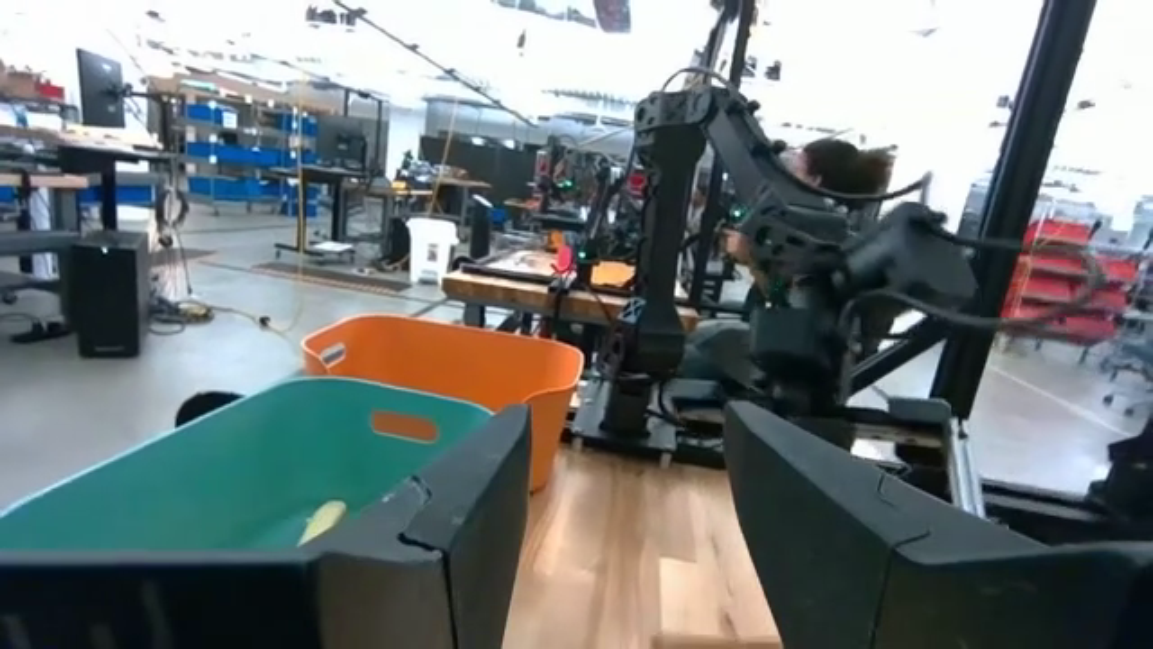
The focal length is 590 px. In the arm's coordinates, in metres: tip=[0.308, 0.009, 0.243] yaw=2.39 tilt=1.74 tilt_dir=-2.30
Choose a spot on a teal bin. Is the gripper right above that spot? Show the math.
Teal bin: pixel (222, 487)
Where the gripper would land: below the image
Error right in the image: about -0.240 m
Error up in the image: about 0.274 m
Image right, in the arm's axes = (cos(yaw), sin(yaw)) = (cos(2.39), sin(2.39)) = (-0.731, 0.683)
Image up, in the arm's axes = (-sin(yaw), cos(yaw)) = (-0.683, -0.731)
Move = error right * image right + error up * image up = -0.240 * (-0.731, 0.683) + 0.274 * (-0.683, -0.731) = (-0.012, -0.364) m
Goal = tip + move = (0.308, 0.009) + (-0.012, -0.364) = (0.296, -0.355) m
Distance to move = sqrt((-0.012)^2 + (-0.364)^2) = 0.364 m
Lined up (within 0.02 m)? 0.364 >= 0.02, so no
